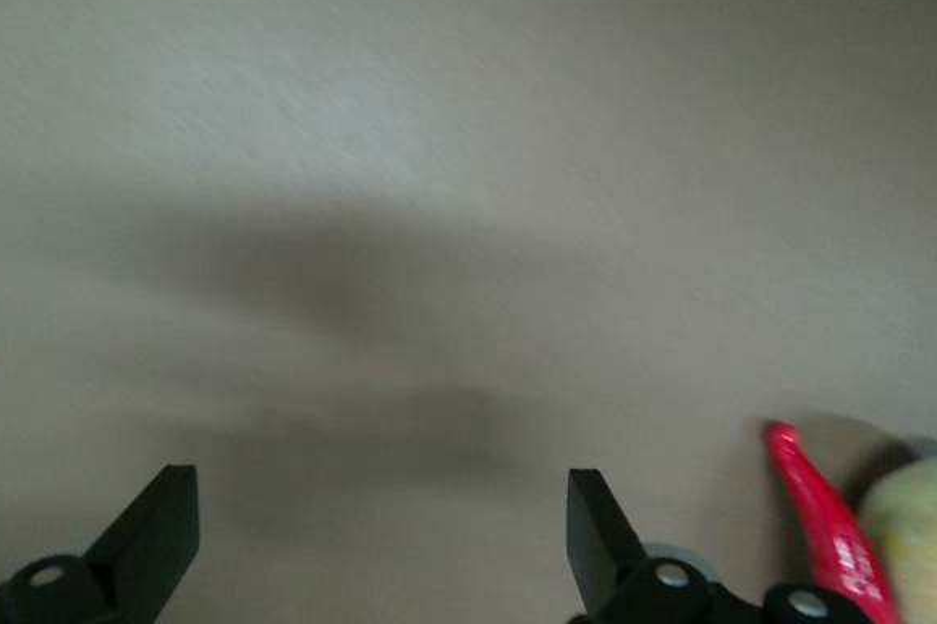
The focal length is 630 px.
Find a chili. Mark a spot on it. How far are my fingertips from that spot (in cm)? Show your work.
Where the fingertips would meet: pixel (384, 479), depth ≈ 16.4 cm
Chili: pixel (824, 511), depth ≈ 21.7 cm
Forward = object depth − fingertip depth = 21.7 − 16.4 = 5.3 cm
Right of the fingertips ≈ 15.0 cm
Down from the fingertips ≈ 3.2 cm
Distance = √(forward² + right² + down²) = √(5.3² + 15.0² + 3.2²) = 16.2 cm
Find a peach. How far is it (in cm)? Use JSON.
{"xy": [905, 526], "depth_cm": 21.2}
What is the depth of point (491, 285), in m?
0.222
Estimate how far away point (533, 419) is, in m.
0.229
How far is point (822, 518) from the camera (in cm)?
21.7
